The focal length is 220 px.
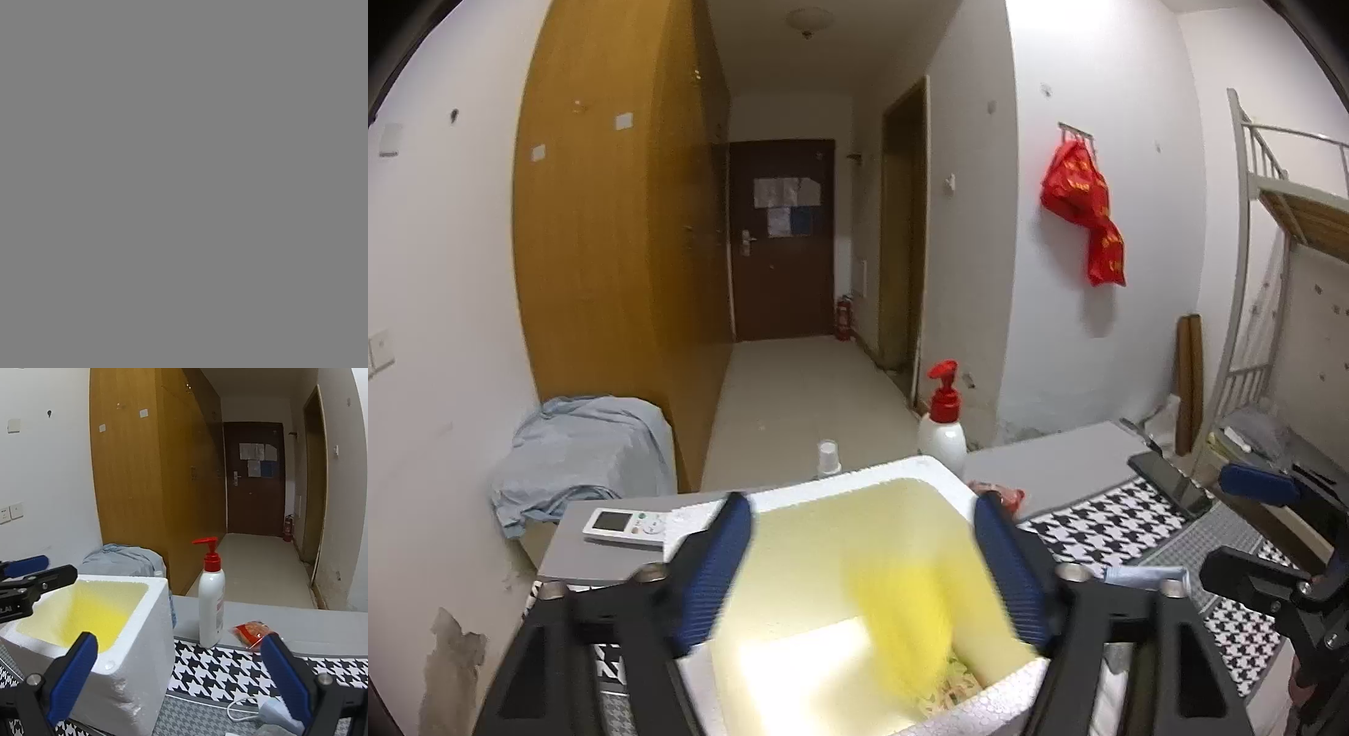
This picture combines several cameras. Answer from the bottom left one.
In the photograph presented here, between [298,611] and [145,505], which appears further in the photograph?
[145,505]

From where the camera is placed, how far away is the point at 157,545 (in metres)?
1.542

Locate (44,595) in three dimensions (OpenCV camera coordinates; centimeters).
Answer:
(-20.4, 5.9, 26.2)

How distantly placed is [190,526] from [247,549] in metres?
1.400

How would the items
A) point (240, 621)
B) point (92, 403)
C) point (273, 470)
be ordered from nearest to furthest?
1. point (240, 621)
2. point (92, 403)
3. point (273, 470)

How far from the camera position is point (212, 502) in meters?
2.789

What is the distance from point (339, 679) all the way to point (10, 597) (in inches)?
17.60

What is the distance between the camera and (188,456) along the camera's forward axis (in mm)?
1810

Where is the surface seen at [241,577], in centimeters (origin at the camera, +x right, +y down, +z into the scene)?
(62.2, 26.7, 227.0)

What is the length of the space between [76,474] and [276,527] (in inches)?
128.83

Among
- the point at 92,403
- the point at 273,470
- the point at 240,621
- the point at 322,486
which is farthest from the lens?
the point at 273,470

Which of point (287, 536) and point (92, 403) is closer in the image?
point (92, 403)

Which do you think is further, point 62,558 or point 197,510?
point 197,510

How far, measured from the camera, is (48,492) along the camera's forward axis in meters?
1.134

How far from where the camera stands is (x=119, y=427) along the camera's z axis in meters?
1.309

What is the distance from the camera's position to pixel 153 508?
1.450 m

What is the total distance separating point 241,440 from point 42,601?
383.1 cm

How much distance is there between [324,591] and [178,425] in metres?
1.834

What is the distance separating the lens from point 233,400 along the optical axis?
303.8 cm

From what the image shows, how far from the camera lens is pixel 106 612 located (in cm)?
31.6

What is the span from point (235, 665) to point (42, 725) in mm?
341

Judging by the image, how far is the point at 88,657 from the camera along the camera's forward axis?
0.095 meters

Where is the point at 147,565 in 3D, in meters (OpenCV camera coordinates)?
(-0.238, 0.088, 1.388)
